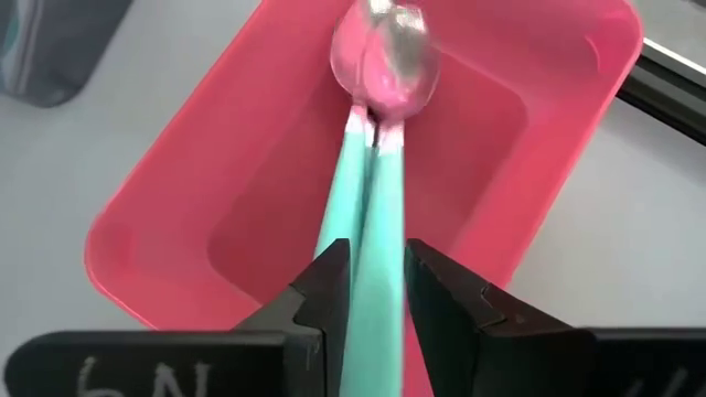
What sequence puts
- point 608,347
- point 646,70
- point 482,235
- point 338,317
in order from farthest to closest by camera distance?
1. point 646,70
2. point 482,235
3. point 338,317
4. point 608,347

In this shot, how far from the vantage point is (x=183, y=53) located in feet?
0.70

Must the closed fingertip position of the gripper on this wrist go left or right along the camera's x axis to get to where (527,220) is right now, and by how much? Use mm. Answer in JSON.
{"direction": "right", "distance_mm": 50}

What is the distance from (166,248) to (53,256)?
0.09m

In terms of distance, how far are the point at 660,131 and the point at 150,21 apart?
0.981ft

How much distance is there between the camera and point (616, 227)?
182mm

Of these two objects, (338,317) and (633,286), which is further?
(633,286)

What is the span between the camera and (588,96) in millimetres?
134

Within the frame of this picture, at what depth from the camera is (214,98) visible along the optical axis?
5.47 inches

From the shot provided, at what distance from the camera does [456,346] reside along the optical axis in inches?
2.81

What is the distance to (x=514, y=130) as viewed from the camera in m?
0.19

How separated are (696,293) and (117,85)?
33.1 centimetres

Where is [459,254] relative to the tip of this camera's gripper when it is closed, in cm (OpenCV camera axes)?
(4.3, 1.1, 6.8)

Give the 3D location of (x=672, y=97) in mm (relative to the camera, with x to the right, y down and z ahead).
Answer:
(165, -50, 182)

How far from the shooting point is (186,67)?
21.1cm

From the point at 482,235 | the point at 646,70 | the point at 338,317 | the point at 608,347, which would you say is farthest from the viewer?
the point at 646,70

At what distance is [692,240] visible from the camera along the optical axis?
17.9 centimetres

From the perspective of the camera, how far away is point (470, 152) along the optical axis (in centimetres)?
19.1

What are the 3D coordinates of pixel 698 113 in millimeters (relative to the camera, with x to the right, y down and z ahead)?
(175, -41, 178)

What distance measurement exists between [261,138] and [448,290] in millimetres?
134

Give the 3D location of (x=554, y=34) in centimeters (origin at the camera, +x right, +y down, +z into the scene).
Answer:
(8.6, -6.8, 15.0)

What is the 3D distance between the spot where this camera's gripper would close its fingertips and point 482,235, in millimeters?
76

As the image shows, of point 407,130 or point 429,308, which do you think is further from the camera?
point 407,130

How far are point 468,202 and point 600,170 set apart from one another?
0.07 m

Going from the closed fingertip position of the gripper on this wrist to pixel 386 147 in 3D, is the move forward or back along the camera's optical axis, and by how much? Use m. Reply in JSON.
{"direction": "forward", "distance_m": 0.051}

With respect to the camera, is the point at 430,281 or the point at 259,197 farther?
the point at 259,197
